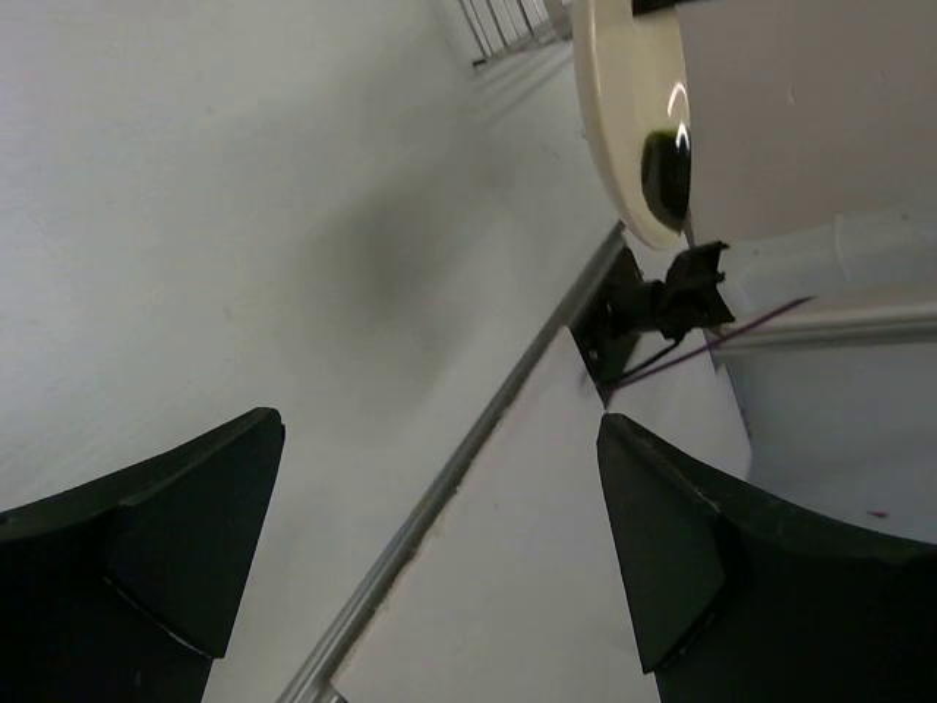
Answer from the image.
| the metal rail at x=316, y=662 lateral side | Left |
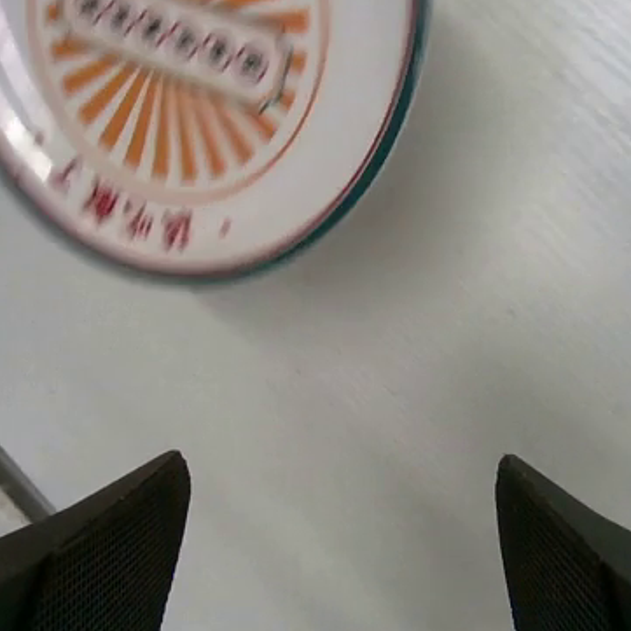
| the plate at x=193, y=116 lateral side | Left |
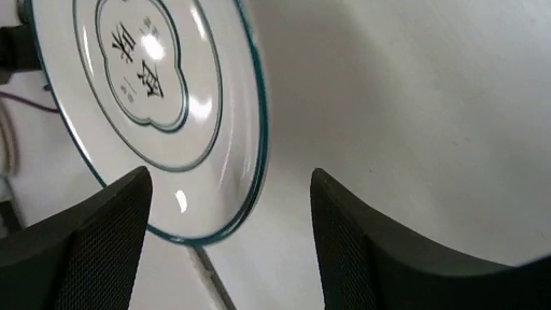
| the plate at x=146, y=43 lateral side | Left |
